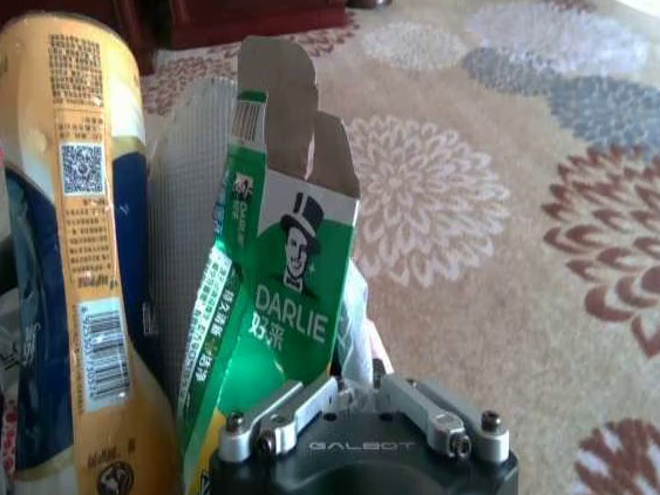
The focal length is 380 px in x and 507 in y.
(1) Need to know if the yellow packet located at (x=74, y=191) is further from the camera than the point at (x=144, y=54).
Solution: No.
